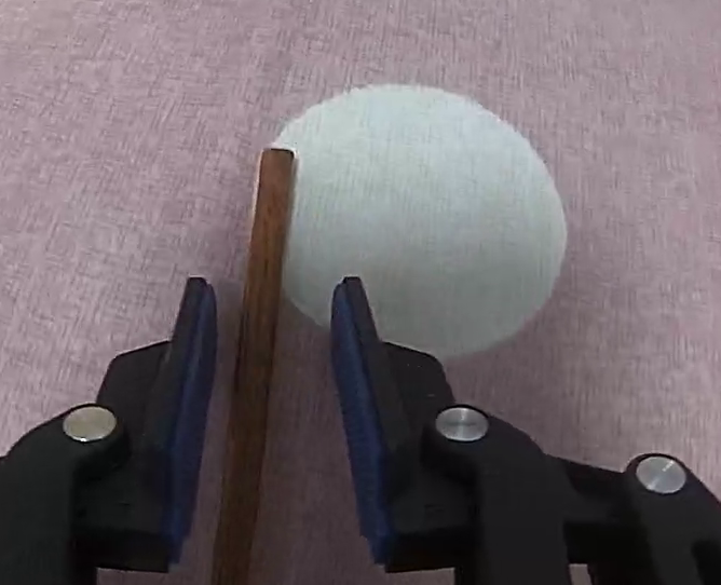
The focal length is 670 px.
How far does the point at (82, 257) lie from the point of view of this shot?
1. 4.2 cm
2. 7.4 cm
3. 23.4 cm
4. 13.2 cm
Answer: 4
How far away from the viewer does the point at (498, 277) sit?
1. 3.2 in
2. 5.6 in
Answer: 2
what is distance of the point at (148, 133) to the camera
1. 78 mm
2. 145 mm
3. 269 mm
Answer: 2
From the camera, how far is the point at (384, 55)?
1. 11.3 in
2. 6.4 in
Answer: 2
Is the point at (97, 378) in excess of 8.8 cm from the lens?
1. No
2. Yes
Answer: 2
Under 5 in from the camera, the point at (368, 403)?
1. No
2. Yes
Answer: 2
